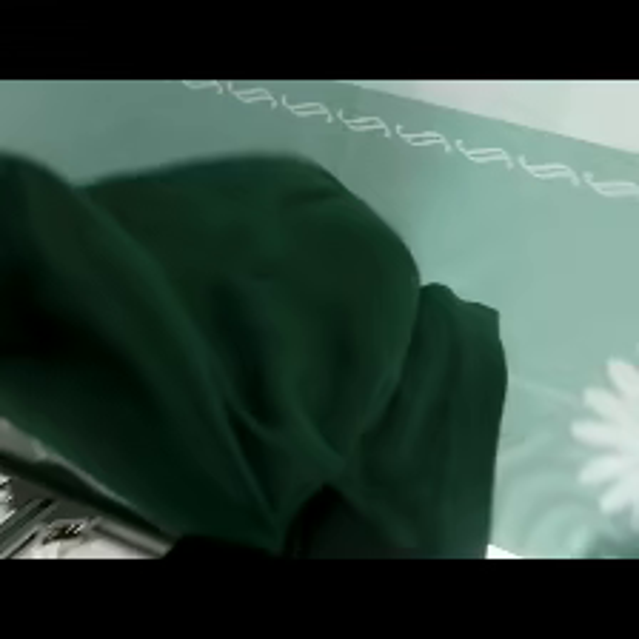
Using depth, how far is the spot at pixel (597, 417) from the spot at pixel (486, 303)?
9.3 cm.
Using depth, how far is the spot at pixel (534, 395) from the spot at pixel (517, 509)?
7.5 cm.
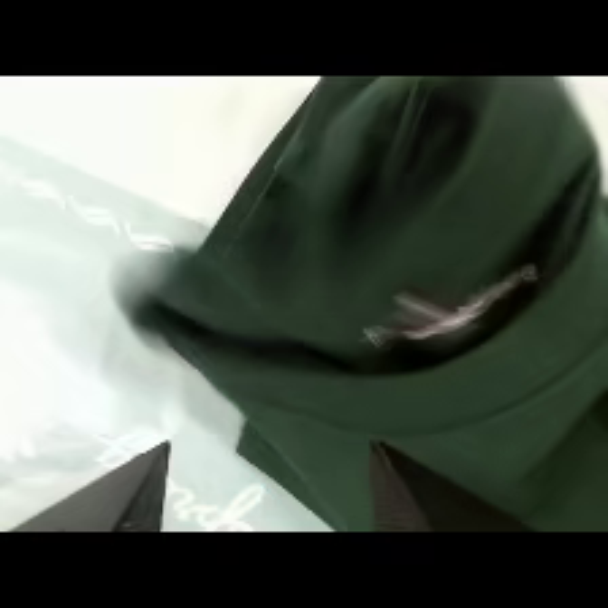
Using depth, how far is the spot at pixel (156, 397) from the spot at pixel (88, 128)?
13.7 cm.
Using depth, how far is the spot at pixel (44, 112) from the spot at pixel (419, 432)?
23.4 cm.
